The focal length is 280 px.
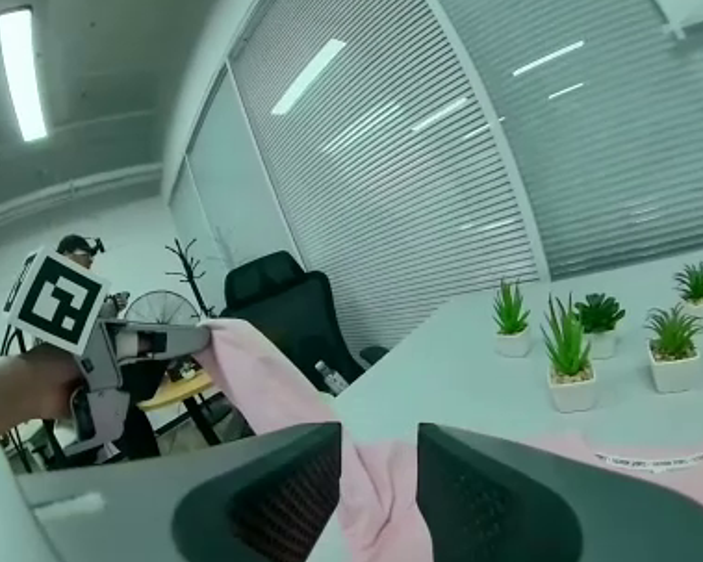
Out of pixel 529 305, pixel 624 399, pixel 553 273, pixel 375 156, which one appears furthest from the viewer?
pixel 375 156

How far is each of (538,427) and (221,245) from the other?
2.373 metres

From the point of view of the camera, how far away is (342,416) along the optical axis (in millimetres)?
469

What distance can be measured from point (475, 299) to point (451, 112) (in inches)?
22.05

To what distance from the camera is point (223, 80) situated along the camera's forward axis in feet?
4.852

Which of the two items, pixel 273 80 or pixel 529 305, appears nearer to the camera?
pixel 529 305

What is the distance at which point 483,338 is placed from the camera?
520 mm

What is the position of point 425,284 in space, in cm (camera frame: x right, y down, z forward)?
(27.0, 1.3, 99.9)

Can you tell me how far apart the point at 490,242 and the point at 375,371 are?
1.708 feet

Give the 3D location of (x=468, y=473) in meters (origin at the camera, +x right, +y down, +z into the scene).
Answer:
(0.034, 0.058, 0.069)

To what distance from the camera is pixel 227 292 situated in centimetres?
113.4

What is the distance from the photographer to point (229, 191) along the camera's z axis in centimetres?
183.0

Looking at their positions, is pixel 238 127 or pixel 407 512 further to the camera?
pixel 238 127

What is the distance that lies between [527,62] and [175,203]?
128.77 inches

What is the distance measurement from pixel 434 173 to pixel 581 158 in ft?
1.398

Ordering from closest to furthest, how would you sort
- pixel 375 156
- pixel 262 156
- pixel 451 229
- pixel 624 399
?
pixel 624 399 < pixel 451 229 < pixel 375 156 < pixel 262 156

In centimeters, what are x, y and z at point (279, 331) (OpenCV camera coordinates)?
(-31.8, 21.7, 120.6)

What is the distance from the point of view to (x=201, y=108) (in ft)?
5.649

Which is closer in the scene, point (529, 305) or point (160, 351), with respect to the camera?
point (160, 351)

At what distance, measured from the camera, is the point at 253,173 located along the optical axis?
1545 millimetres

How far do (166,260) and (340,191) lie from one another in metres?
2.652

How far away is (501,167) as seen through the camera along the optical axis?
0.685 m

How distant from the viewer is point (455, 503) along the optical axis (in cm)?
7.5
